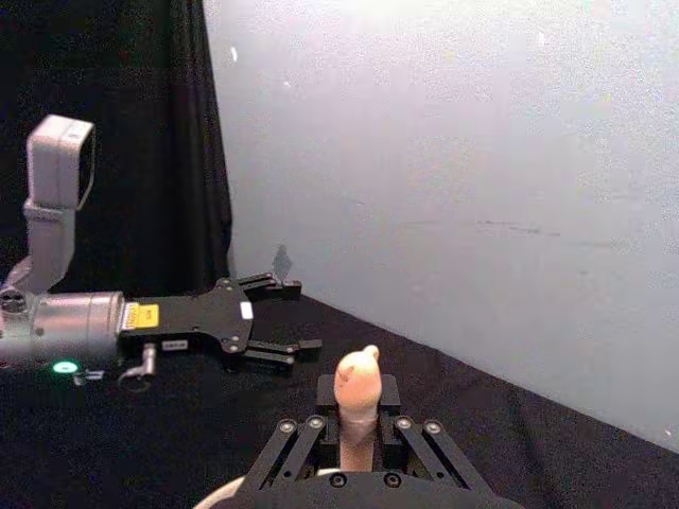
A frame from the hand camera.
Input: Which has the larger distance to the camera, the spot at (37, 341) or the spot at (616, 456)?
Output: The spot at (616, 456) is more distant.
Input: Need depth of the spot at (46, 30) from the camera. Give it in mm. A rough figure will do.
Output: About 741 mm from the camera.
Input: Is the spot at (57, 223) set back farther from the camera than the spot at (367, 55)? (Y/N)
Output: N
Input: Work out how far the spot at (448, 122) is from the camera's viewpoint. Give it in mm. A rough figure will do.
Output: Estimated at 487 mm.
Input: Camera distance of the spot at (57, 317) in mm? A rough figure will do.
Output: Depth: 286 mm.
Input: What's the 3D distance the spot at (616, 456) to the spot at (57, 223) in mm? A rough figure will do.
Output: The distance is about 459 mm.
